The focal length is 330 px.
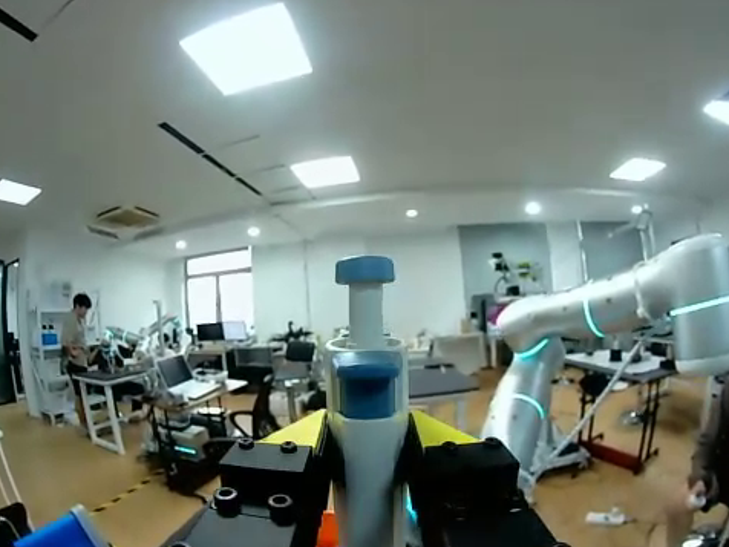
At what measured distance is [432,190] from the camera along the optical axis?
12.625 ft

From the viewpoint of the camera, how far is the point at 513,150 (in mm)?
2857

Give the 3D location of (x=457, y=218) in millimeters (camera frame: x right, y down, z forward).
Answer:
(1451, -876, 4934)

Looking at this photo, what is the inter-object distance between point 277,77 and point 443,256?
4.188 metres

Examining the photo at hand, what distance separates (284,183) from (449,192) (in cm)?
196.4

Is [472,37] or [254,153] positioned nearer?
[472,37]

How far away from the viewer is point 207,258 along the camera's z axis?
567.8 cm

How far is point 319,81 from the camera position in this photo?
181.0 centimetres

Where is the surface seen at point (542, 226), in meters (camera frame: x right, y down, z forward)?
(3.205, -0.894, 5.212)

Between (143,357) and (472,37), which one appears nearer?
(472,37)

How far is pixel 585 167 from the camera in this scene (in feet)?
9.980

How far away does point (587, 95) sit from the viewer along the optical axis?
69.48 inches

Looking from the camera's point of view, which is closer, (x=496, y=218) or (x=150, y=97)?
(x=150, y=97)

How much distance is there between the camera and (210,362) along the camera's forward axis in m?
5.040

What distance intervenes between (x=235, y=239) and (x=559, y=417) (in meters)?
5.145

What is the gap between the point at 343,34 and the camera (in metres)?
1.408

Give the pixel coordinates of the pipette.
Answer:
(366, 491)

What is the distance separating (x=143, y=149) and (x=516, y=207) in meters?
4.712
